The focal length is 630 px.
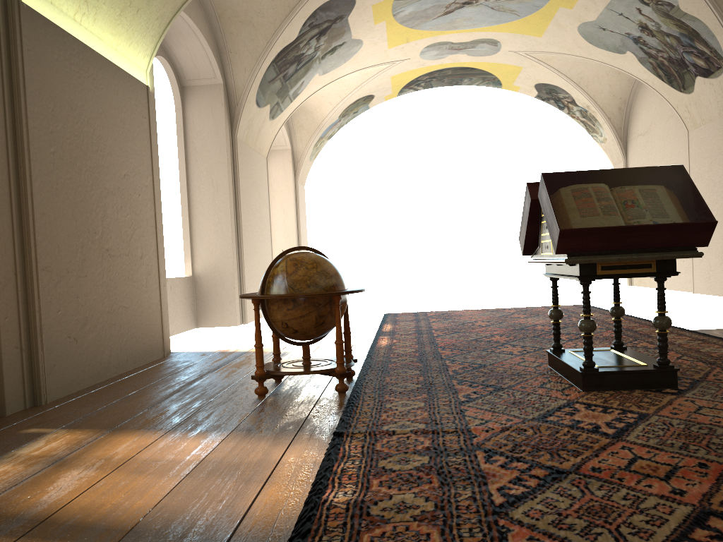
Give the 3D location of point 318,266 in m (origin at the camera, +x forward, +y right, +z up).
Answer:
(6.10, -0.42, 0.17)

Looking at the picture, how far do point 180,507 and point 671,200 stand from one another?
4476mm

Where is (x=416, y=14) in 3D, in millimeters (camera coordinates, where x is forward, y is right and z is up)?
(15667, 1369, 6737)

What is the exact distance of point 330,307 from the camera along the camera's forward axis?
6.06 meters

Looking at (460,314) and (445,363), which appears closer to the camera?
(445,363)

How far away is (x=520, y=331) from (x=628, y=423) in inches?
221

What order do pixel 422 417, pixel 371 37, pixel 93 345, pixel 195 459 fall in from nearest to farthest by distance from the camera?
pixel 195 459, pixel 422 417, pixel 93 345, pixel 371 37

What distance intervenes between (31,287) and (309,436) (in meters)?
3.44

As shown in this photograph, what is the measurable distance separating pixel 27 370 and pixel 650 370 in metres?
5.78

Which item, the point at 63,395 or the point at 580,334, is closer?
the point at 63,395

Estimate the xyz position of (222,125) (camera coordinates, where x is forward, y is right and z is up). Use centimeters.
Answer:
(1347, -300, 341)

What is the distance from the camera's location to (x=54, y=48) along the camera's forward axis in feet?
22.0

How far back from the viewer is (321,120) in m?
20.8

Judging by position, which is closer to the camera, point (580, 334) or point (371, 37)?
point (580, 334)

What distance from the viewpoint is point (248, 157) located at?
49.0 feet

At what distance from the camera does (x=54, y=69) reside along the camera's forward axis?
669 cm

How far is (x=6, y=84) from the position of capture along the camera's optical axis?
6007 millimetres

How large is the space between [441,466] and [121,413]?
10.8ft

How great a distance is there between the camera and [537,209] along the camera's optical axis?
6.29 m

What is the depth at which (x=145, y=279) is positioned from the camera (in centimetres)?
876

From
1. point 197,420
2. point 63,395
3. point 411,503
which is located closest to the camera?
point 411,503

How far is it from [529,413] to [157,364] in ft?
18.2

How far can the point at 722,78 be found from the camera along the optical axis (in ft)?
45.2
